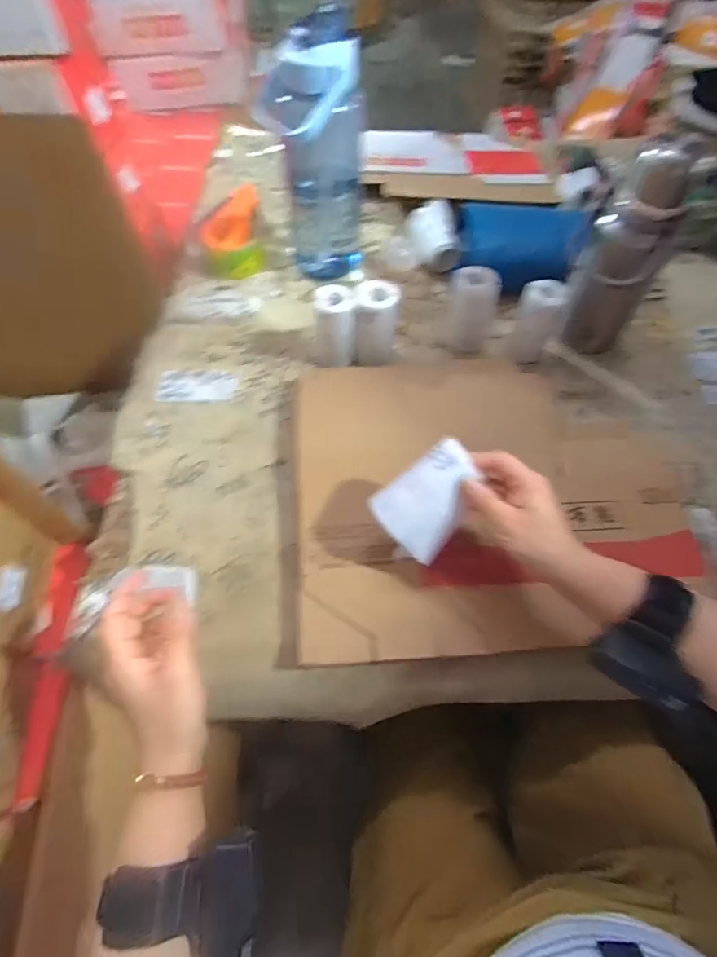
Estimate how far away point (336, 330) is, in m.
0.58
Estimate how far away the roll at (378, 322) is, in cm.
59.5
